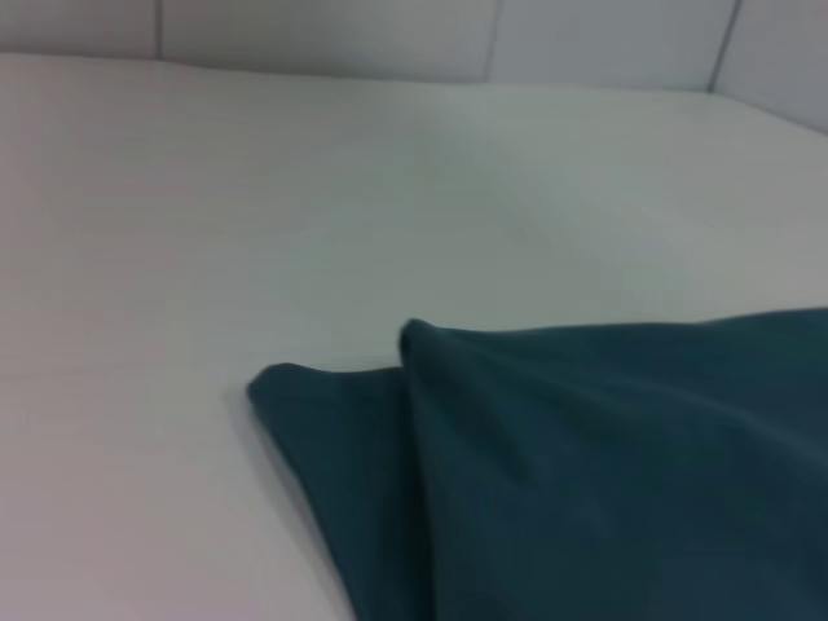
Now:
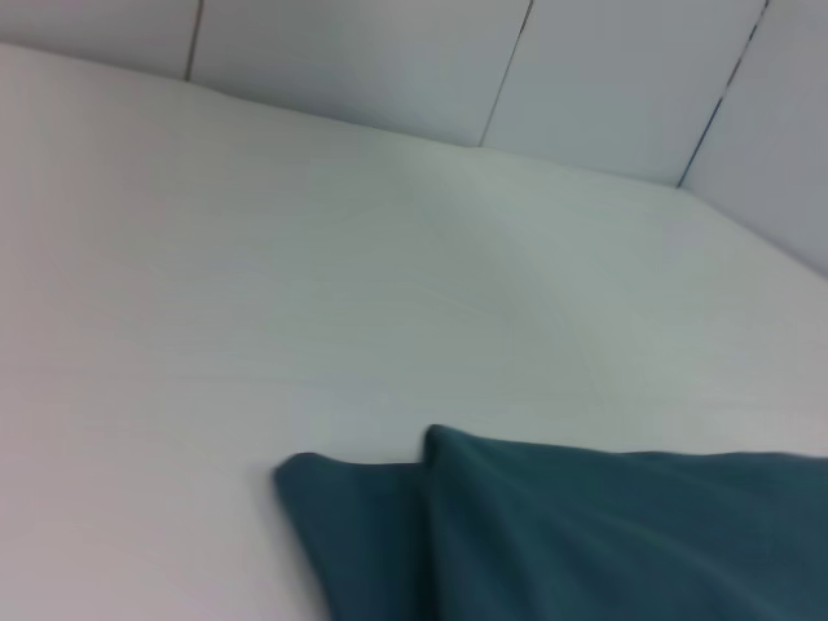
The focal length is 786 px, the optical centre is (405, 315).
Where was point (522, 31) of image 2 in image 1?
out of view
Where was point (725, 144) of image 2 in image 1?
[752, 36]
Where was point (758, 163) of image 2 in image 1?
[793, 50]
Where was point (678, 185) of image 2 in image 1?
[709, 89]
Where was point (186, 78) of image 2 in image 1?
[157, 57]
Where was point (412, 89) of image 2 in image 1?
[398, 30]
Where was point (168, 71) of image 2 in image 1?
[136, 53]
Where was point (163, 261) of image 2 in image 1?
[120, 243]
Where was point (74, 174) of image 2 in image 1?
[23, 166]
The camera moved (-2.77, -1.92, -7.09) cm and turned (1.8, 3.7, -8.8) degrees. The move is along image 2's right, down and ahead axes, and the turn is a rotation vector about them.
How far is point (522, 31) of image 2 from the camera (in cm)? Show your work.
Same point in image 1: out of view, so can't triangulate
Depth ≈ 102.5 cm
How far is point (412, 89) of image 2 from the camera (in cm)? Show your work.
Same point in image 1: (398, 30)
Lens distortion: small
With the camera's turn undone = (398, 30) rotated by (-1.8, -3.7, 8.8) degrees = (389, 56)
Disparity in y = 56 - 89 = -33 px
Pixels from centre = 56 - 315 = -259 px
Depth = (focal length × move down - pixels from centre × move ahead) / disparity = (786 × (-1.92) - (-259) × (-7.09)) / (-33) = (-1509.12 - 1836.31) / (-33) = -3345.43 / (-33) = 101.4 cm
